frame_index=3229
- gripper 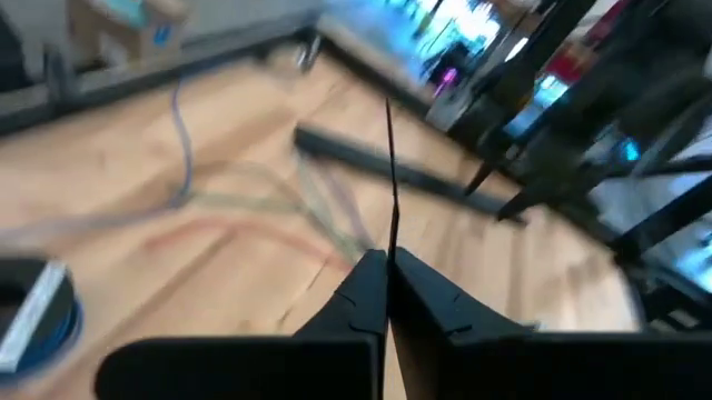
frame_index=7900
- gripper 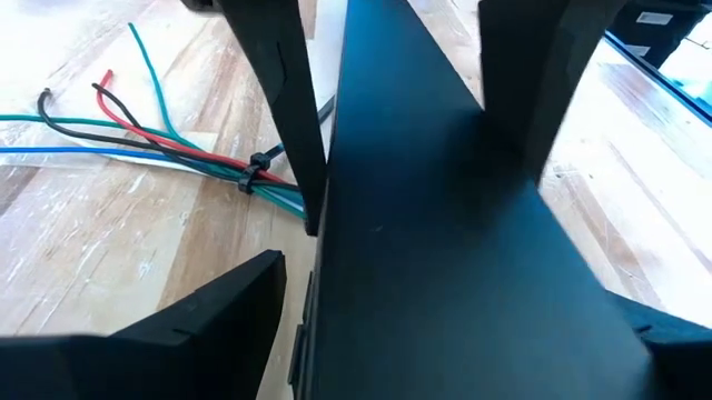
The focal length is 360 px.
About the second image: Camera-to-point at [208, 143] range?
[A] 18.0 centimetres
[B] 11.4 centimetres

A

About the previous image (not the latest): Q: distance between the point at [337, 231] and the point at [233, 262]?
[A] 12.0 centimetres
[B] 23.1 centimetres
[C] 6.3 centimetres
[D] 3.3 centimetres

A

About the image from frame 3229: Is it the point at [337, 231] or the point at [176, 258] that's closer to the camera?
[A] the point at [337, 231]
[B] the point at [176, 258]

B

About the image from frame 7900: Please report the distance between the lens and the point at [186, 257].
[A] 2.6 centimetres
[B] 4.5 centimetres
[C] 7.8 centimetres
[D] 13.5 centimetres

D

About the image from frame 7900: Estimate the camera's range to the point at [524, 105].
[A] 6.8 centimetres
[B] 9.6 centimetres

B

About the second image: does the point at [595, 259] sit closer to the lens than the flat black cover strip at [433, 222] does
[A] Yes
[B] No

B

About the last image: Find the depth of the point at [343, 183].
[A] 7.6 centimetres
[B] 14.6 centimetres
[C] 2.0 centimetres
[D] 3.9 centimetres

A

